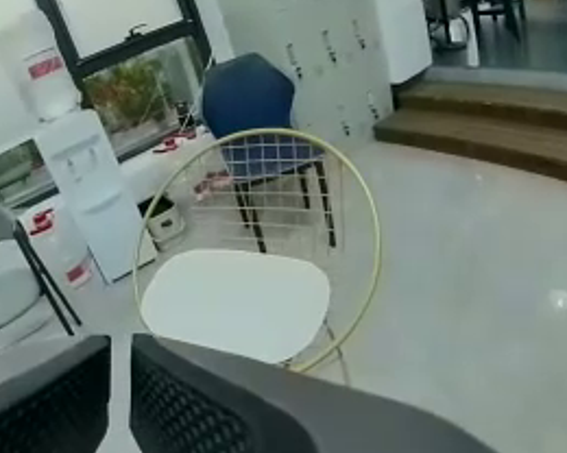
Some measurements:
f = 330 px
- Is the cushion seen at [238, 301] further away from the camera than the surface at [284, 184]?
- no
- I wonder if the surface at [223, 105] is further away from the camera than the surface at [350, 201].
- no
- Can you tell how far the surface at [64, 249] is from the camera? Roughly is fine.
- 1.2 metres
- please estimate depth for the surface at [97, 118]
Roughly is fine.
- 1.2 metres
